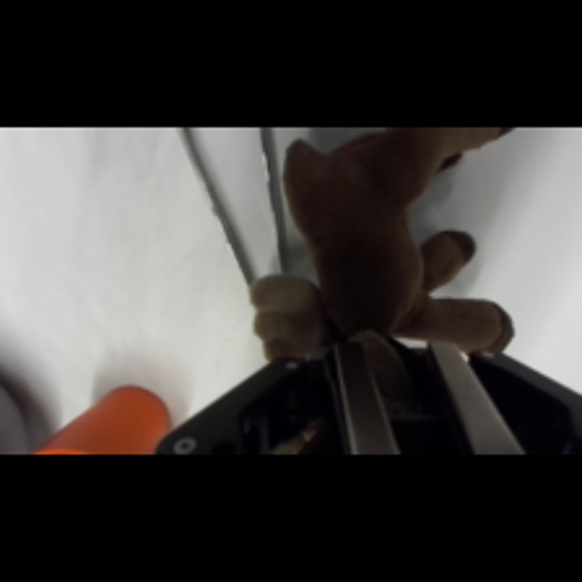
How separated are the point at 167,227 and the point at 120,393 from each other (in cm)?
13.4

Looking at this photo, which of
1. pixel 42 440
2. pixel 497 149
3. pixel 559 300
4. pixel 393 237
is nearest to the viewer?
pixel 393 237

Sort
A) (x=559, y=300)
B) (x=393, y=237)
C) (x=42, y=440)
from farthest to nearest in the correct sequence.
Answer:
(x=42, y=440) > (x=559, y=300) > (x=393, y=237)

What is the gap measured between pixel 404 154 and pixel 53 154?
8.36 inches

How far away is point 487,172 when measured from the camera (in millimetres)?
202

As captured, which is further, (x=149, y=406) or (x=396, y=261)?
(x=149, y=406)

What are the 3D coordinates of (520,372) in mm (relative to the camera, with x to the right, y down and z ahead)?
(73, 25, 101)

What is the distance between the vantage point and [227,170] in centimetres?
20.1

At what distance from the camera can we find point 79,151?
199 mm

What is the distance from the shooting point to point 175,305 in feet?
0.751

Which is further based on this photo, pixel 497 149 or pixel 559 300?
pixel 559 300

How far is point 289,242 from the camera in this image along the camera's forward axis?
21.3cm

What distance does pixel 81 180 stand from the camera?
0.670ft

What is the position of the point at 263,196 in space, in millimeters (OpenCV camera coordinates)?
(-19, -65, 205)

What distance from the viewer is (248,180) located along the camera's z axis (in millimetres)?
203

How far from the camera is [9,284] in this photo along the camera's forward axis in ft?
0.738

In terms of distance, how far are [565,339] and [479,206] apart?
0.124 meters

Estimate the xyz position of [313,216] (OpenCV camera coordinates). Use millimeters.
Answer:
(9, -35, 140)

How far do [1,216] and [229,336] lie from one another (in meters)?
0.173

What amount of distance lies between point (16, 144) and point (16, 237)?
60mm

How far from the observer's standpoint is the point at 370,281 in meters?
0.138
